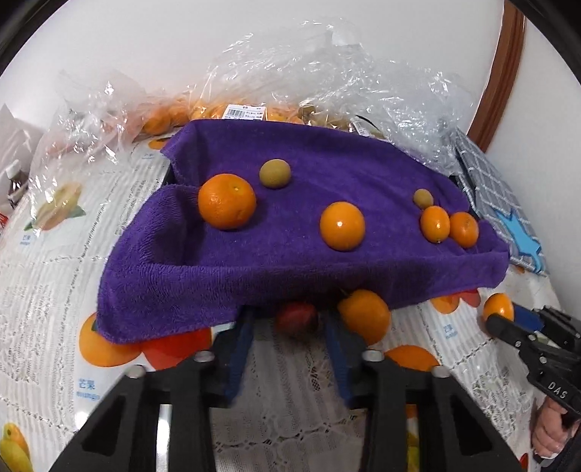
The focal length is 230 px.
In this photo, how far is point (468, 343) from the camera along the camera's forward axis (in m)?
0.134

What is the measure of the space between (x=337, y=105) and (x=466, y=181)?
0.249 metres

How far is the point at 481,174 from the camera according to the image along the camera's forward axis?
1.089 feet

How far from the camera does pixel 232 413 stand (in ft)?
0.279

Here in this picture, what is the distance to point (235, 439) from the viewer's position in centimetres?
7.6

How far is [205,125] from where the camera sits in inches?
8.76

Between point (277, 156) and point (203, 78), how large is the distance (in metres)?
0.195

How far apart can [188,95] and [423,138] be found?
370mm

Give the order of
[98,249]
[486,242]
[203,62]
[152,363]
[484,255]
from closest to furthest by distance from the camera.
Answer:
[152,363], [98,249], [484,255], [486,242], [203,62]

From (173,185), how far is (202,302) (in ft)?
0.278

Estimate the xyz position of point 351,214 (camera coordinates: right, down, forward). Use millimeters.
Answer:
(42, -15, 156)

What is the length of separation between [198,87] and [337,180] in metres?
0.256

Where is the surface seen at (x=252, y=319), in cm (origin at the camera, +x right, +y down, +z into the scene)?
(-1.8, 4.0, 10.6)

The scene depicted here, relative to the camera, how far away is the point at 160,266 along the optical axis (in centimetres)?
9.4

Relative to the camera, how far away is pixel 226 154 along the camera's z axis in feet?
0.757

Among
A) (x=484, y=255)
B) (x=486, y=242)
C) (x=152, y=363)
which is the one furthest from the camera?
(x=486, y=242)

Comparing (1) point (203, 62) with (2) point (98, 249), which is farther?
(1) point (203, 62)

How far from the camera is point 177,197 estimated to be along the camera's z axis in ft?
0.460

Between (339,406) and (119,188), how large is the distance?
251 mm

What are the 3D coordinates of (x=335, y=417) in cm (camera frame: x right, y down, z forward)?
(2.4, 9.3, 9.2)

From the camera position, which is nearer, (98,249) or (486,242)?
(98,249)

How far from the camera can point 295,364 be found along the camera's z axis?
111mm
